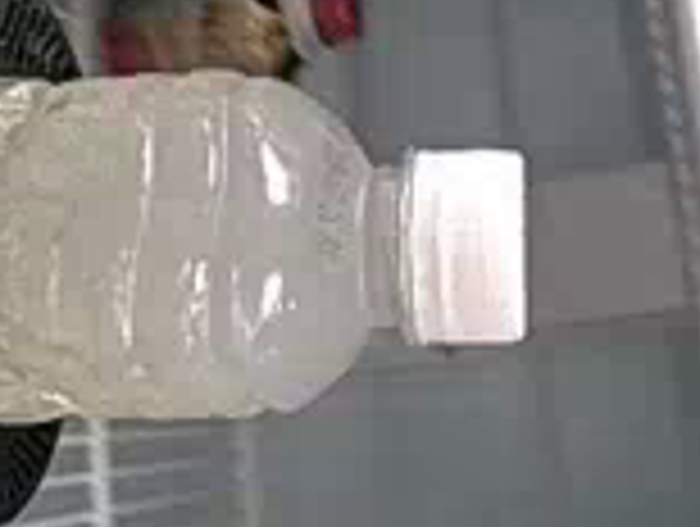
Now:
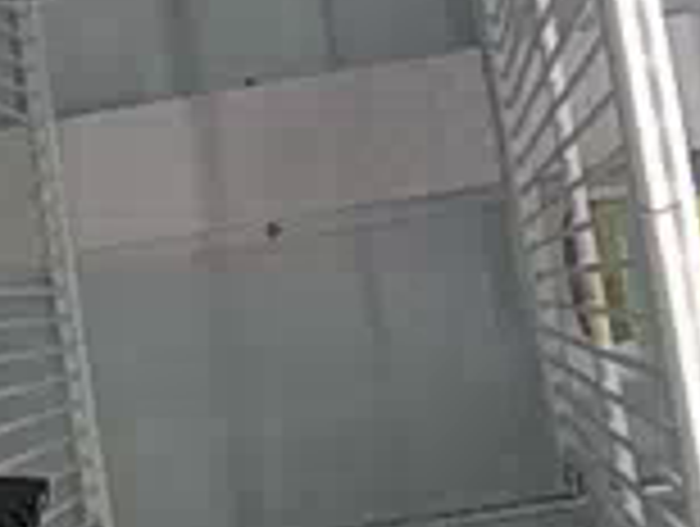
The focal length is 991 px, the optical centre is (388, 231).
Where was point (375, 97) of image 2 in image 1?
[552, 213]
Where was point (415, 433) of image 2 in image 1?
out of view
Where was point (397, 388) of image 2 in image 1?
[571, 526]
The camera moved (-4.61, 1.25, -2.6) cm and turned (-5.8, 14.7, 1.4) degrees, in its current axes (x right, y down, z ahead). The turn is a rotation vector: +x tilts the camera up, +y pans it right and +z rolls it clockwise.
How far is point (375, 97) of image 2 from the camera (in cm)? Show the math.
In image 1: (552, 213)
Lens distortion: small
Without the rotation = (552, 213) rotated by (5.8, -14.7, -1.4) degrees = (294, 111)
Disparity in x = 294 − 375 = -81 px
Pixels from centre = 294 − 388 = -94 px
Depth = (focal length × move right − pixels from centre × move ahead) ÷ disparity = (991 × (-4.61) − (-94) × (-2.6)) ÷ (-81) = (-4568.51 − 244.4) ÷ (-81) = -4812.91 ÷ (-81) = 59.4 cm
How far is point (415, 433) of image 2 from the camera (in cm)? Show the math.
In image 1: out of view, so can't triangulate
Depth ≈ 60.7 cm
